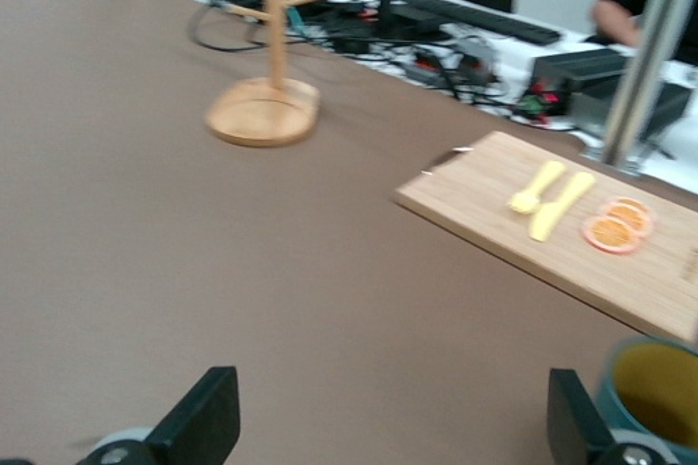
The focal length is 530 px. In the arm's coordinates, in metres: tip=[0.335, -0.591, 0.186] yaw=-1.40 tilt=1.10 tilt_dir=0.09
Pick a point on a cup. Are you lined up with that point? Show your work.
Cup: at (676, 397)
Going straight down, the gripper lands: below the image
Offset right in the image ~ 0.197 m
Offset up in the image ~ 0.115 m
Image right, in the arm's axes = (cos(yaw), sin(yaw)) = (cos(-1.40), sin(-1.40)) = (0.170, -0.985)
Image up, in the arm's axes = (-sin(yaw), cos(yaw)) = (0.985, 0.170)
Move = offset right * image right + offset up * image up = 0.197 * (0.170, -0.985) + 0.115 * (0.985, 0.170) = (0.147, -0.174) m
Target = tip + move = (0.335, -0.591) + (0.147, -0.174) = (0.482, -0.765) m
Length of the move = sqrt(0.147**2 + (-0.174)**2) = 0.228 m
Lined up (within 0.02 m)? 0.228 >= 0.02, so no
